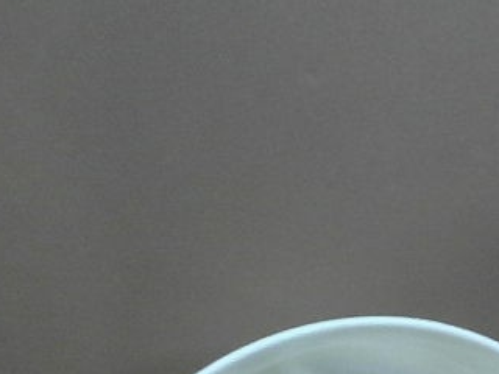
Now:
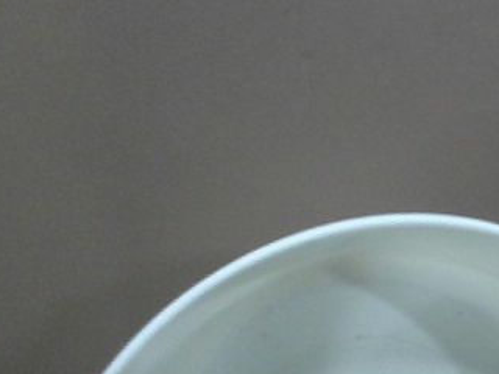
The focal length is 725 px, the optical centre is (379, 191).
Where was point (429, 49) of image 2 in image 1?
[431, 176]
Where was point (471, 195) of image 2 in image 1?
[473, 302]
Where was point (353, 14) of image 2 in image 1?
[365, 150]
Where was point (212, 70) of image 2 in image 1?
[246, 203]
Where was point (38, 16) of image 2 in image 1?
[98, 164]
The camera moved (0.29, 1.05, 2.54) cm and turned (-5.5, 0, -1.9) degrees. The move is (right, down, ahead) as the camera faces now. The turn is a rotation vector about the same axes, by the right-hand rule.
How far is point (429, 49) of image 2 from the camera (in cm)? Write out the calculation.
In image 1: (431, 176)
Lens distortion: small
Corrected for the turn = (431, 176) rotated by (5.5, 0, 1.9) degrees = (433, 108)
Shift in y = 108 - 49 = 59 px
Pixels from centre = 108 - 191 = -83 px
Depth = (focal length * move down - pixels from centre * move ahead) / shift = (725 * 1.05 - (-83) * 2.54) / 59 = (761.25 - (-210.82)) / 59 = 972.07 / 59 = 16.5 cm
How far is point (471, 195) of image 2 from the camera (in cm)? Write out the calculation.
In image 1: (473, 302)
Lens distortion: small
Corrected for the turn = (473, 302) rotated by (5.5, 0, 1.9) degrees = (469, 235)
Shift in y = 235 - 195 = 40 px
Pixels from centre = 235 - 191 = 44 px
Depth = (focal length * move down - pixels from centre * move ahead) / shift = (725 * 1.05 - 44 * 2.54) / 40 = (761.25 - 111.76) / 40 = 649.49 / 40 = 16.2 cm
